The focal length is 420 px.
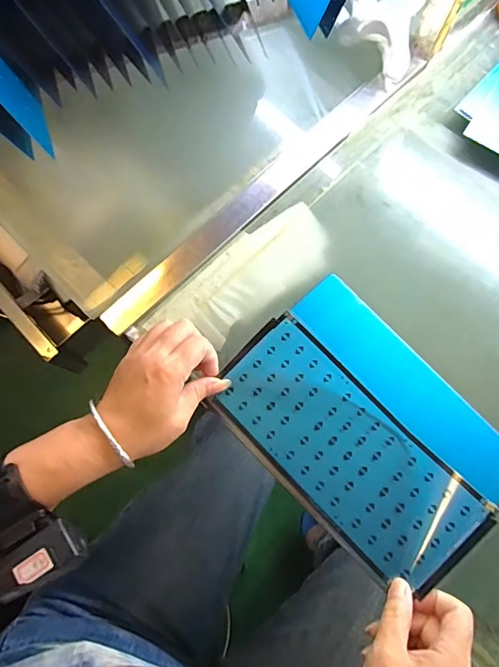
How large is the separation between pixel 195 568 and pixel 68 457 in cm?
24.5

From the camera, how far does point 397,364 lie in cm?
40.3

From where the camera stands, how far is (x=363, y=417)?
38.9 cm

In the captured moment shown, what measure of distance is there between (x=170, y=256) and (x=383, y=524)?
1.060 feet

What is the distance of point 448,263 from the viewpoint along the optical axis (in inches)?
16.64

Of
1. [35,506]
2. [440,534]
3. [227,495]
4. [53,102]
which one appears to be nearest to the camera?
[35,506]

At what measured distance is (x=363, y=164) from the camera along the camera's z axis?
472 millimetres

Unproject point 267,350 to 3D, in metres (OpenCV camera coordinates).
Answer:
(0.017, 0.016, 0.390)

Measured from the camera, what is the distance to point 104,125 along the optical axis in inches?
18.29

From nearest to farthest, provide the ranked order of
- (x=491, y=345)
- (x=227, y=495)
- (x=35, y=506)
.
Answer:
(x=35, y=506) < (x=491, y=345) < (x=227, y=495)

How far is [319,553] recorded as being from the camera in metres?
0.597

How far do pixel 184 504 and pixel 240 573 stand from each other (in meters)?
0.639

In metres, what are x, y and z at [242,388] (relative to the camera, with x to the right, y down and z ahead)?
(-0.006, 0.051, 0.397)

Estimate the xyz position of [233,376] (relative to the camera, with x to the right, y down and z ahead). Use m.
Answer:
(-0.015, 0.040, 0.397)

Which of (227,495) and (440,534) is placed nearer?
(440,534)

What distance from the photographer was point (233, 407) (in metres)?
0.394

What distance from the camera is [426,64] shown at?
0.501 meters

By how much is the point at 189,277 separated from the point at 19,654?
1.227ft

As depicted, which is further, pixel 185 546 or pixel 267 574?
pixel 267 574

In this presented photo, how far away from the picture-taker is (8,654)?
15.32 inches

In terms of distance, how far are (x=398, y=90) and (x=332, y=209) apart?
17.9cm

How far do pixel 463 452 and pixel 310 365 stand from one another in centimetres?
15.4
